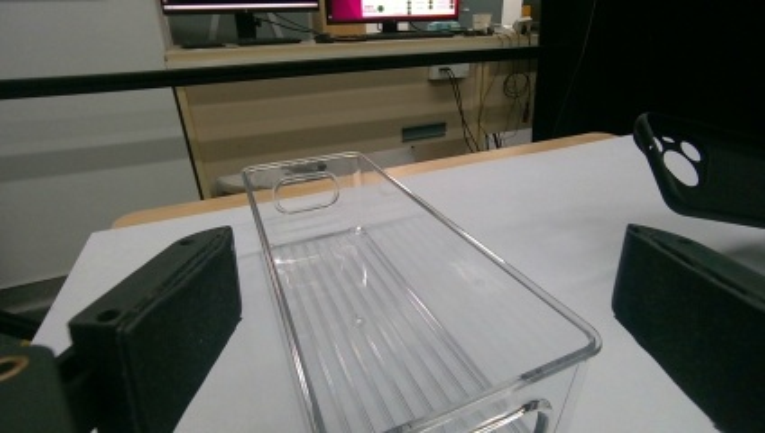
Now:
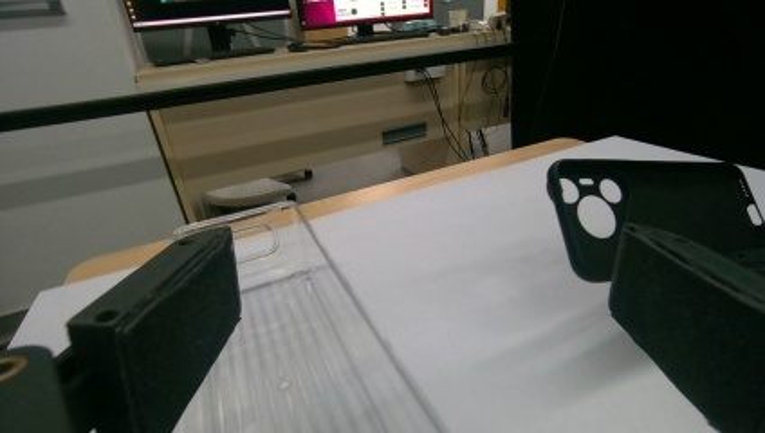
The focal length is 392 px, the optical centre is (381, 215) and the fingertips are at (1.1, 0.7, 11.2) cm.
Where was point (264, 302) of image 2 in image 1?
[323, 253]
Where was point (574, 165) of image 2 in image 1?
[659, 121]
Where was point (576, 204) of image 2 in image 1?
[662, 156]
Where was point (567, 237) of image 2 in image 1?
[660, 180]
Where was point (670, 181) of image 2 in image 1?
[743, 150]
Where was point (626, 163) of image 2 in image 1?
[704, 129]
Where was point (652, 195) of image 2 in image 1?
[729, 160]
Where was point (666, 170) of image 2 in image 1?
[738, 140]
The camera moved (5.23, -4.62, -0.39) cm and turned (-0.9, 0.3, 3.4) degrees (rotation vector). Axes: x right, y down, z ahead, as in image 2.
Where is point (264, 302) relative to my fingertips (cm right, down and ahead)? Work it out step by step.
In image 1: (323, 253)
Lens distortion: small
With the camera's turn undone = (323, 253) rotated by (0.9, -0.3, -3.4) degrees = (323, 250)
Parallax in x = 323 − 264 = 59 px
Pixels from centre = 323 − 381 = -58 px
Depth = (focal length × move right − pixels from centre × move ahead) / parallax = (392 × 5.23 − (-58) × (-0.39)) / 59 = (2050.16 − 22.62) / 59 = 2027.54 / 59 = 34.4 cm
Right of the camera = (x − centre x) × depth / focal length = (264 − 381) × 34.4 / 392 = -10.3 cm
Down from the camera = (y − centre y) × depth / focal length = (302 − 215) × 34.4 / 392 = 7.6 cm
From the fingertips = (right, down, depth) − fingertips = (-10.3, 7.6, 34.4) − (1.1, 0.7, 11.2) = (-11.4, 6.9, 23.2) cm
Between the fingers? no
